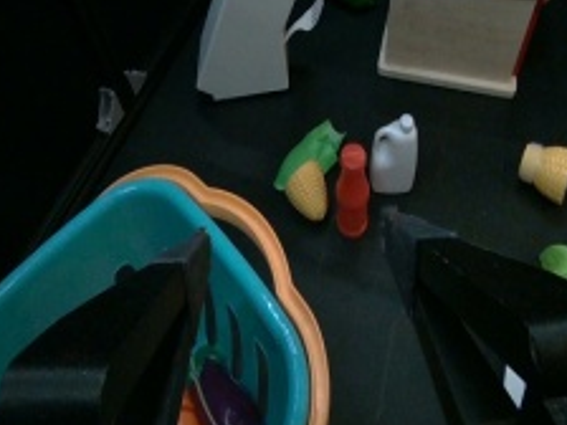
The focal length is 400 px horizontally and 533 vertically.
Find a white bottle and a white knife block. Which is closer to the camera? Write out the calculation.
White bottle: pixel (393, 165), depth: about 32.1 cm
White knife block: pixel (241, 41), depth: about 37.7 cm
Comparison: 32.1 < 37.7
Answer: white bottle
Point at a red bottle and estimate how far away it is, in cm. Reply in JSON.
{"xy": [353, 185], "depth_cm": 29.0}
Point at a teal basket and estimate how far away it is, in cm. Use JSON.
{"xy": [132, 223], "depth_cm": 23.1}
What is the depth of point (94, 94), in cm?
36.3
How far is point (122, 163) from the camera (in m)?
0.381
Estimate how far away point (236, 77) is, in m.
0.401
